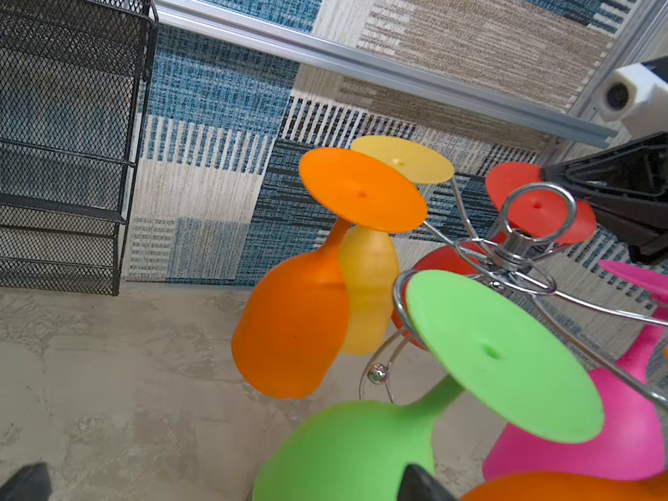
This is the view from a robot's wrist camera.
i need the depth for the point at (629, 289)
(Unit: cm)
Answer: 82.9
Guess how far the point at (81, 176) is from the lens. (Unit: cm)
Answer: 47.6
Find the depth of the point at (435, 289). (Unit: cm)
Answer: 18.8
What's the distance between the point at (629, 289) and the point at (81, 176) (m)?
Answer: 0.894
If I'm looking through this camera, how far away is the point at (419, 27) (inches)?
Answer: 25.1
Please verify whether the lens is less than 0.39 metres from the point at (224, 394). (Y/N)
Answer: N
